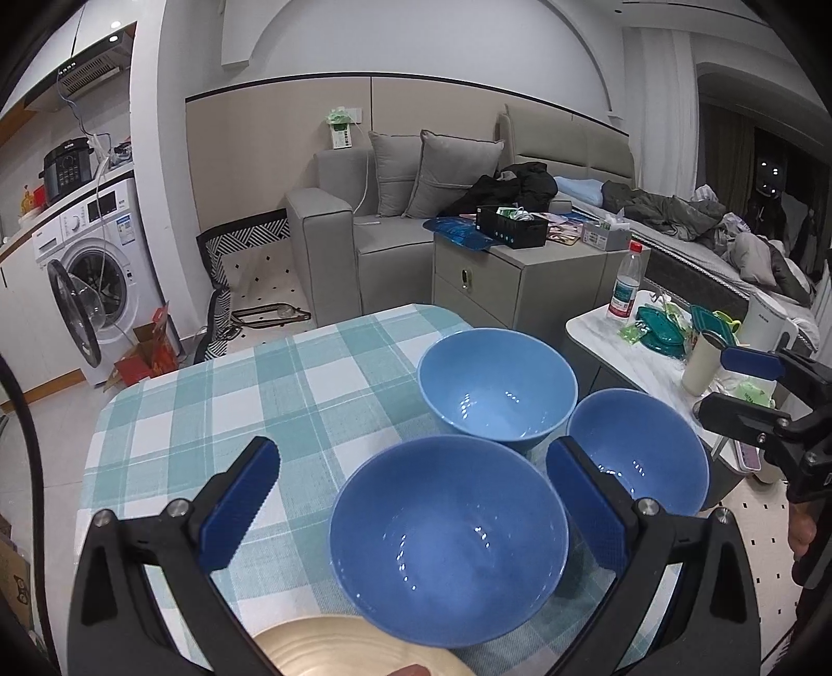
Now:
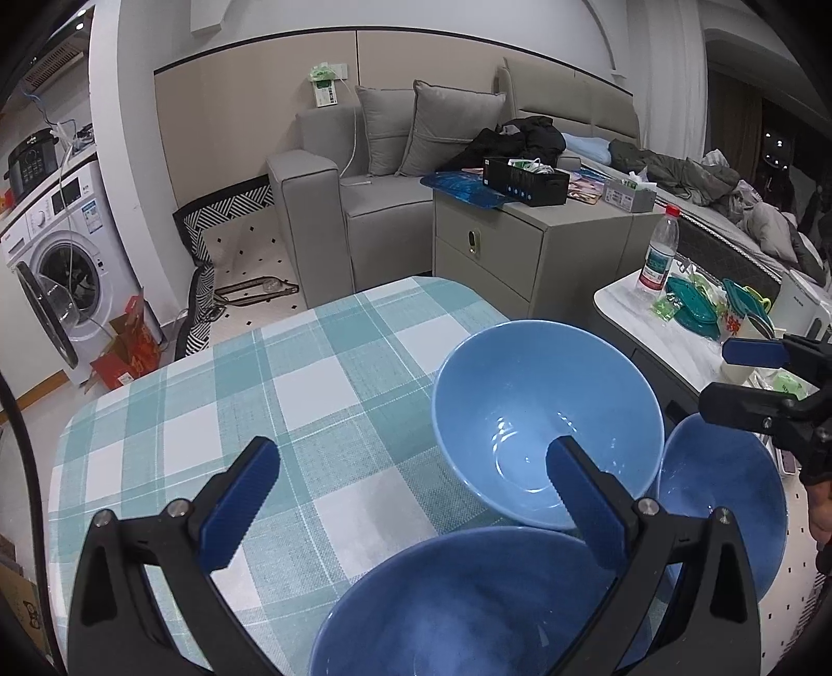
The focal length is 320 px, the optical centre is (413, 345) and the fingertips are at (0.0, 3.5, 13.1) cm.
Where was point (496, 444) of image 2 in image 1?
[464, 410]
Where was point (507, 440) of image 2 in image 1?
[470, 407]
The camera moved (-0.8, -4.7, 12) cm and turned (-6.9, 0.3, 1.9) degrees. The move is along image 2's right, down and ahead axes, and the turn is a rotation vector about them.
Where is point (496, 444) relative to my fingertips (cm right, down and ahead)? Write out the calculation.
Same point in image 1: (464, 410)
Lens distortion: small
Without the rotation = (464, 410) rotated by (6.9, -0.3, -1.9) degrees = (463, 369)
Parallax in y = 369 - 444 = -75 px
Pixels from centre = 369 - 345 = 24 px
Depth = (focal length * move down - pixels from centre * move ahead) / parallax = (320 * (-4.7) - 24 * 12) / (-75) = (-1504 - 288) / (-75) = -1792 / (-75) = 23.9 cm
Right of the camera ~ 6.6 cm
Down from the camera ~ 7.8 cm
Offset = (right, down, depth) - fingertips = (6.6, 7.8, 23.9) - (0.0, 3.5, 13.1) = (6.6, 4.3, 10.8) cm
Between the fingers? no
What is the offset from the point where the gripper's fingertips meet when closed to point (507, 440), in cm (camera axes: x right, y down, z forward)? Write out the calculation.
Same point in image 1: (470, 407)
Lens distortion: small
Without the rotation = (470, 407) rotated by (6.9, -0.3, -1.9) degrees = (469, 366)
Parallax in y = 366 - 440 = -74 px
Pixels from centre = 366 - 345 = 21 px
Depth = (focal length * move down - pixels from centre * move ahead) / parallax = (320 * (-4.7) - 21 * 12) / (-74) = (-1504 - 252) / (-74) = -1756 / (-74) = 23.7 cm
Right of the camera ~ 7.4 cm
Down from the camera ~ 7.4 cm
Offset = (right, down, depth) - fingertips = (7.4, 7.4, 23.7) - (0.0, 3.5, 13.1) = (7.4, 3.9, 10.6) cm
Between the fingers? no
